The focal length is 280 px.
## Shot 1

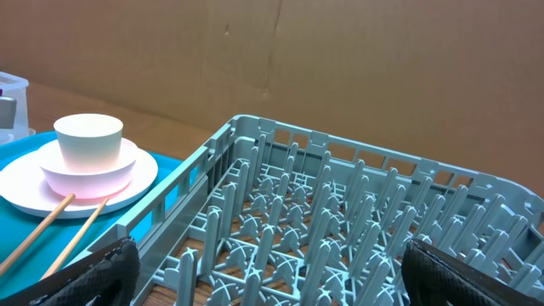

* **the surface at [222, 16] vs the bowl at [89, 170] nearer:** the bowl at [89, 170]
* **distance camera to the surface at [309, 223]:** 16 in
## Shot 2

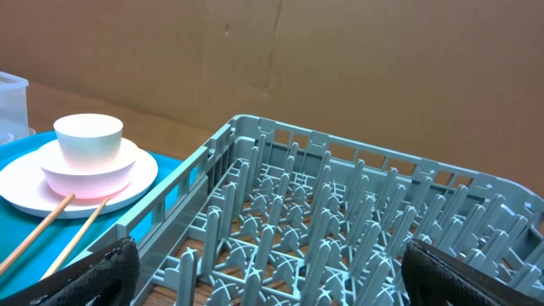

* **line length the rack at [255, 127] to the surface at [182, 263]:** 12 in
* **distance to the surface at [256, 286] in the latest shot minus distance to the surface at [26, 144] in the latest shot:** -8 in
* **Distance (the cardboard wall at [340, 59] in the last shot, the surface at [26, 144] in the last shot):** 22 in
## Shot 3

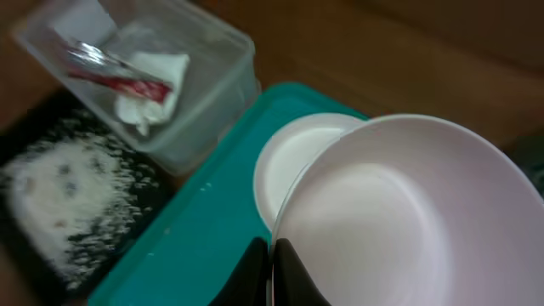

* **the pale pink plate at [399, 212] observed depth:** 6 in
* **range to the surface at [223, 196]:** 14 in
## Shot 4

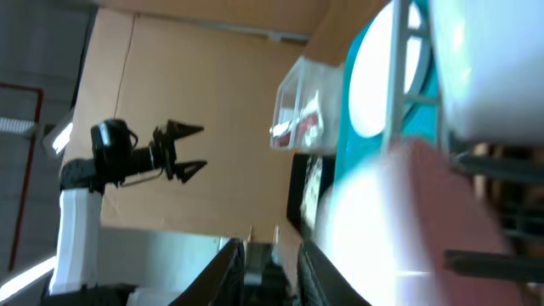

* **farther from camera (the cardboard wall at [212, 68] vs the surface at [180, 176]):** the cardboard wall at [212, 68]
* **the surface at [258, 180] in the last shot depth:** 46 in
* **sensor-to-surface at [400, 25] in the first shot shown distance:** 19 in
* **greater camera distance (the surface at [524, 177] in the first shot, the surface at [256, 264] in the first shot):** the surface at [524, 177] in the first shot
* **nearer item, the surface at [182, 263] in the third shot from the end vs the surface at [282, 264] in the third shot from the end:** the surface at [182, 263] in the third shot from the end
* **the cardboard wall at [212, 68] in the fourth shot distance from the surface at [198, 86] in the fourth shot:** 4 in
